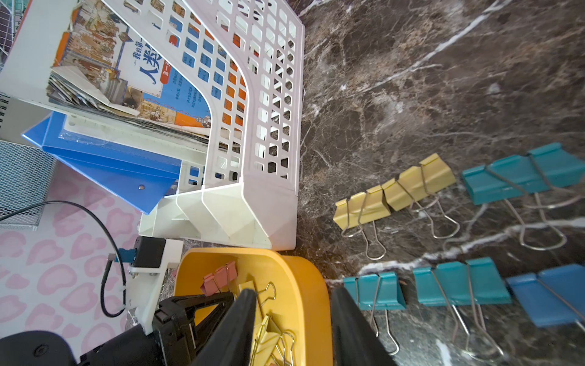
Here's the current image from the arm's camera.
(1) Does the teal clip at (490, 292) fall inside the right half of the frame?
Options: yes | no
Solution: yes
(2) If you cut out the blue clip at (506, 166) and the yellow clip at (376, 210) and pasted them in a row keeping their left-to-right order, which would be leftmost, the blue clip at (506, 166) or the yellow clip at (376, 210)?
Options: the yellow clip | the blue clip
Solution: the yellow clip
(3) Imagine wiping the image blank with a sideways stroke beginning at the left border. Does the teal clip at (490, 292) vanish ahead of the centre point?
Options: no | yes
Solution: no
(4) In a copy of this image mirrored left-to-right, is the blue clip at (506, 166) to the right or left of the yellow clip at (376, 210)?
Options: right | left
Solution: left
